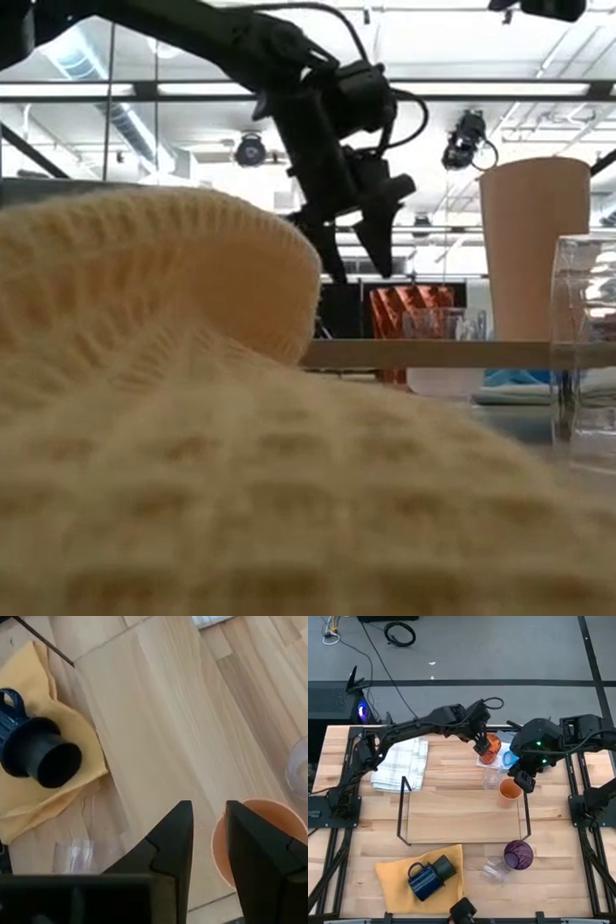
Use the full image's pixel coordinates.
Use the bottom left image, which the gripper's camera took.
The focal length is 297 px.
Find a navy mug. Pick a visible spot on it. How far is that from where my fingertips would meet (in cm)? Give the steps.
Where the fingertips would meet: at (214, 811), depth ≈ 10.9 cm
Navy mug: at (26, 745), depth ≈ 42.3 cm
Forward = object depth - fingertip depth = 42.3 - 10.9 = 31.4 cm
Right of the fingertips ≈ -23.8 cm
Down from the fingertips ≈ -4.1 cm
Total distance = sqrt(forward^2 + right^2 + down^2) = sqrt(31.4^2 + (-23.8)^2 + (-4.1)^2) = 39.6 cm
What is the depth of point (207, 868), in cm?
35.9
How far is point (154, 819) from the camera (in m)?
0.39
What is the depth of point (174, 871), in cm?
5.9
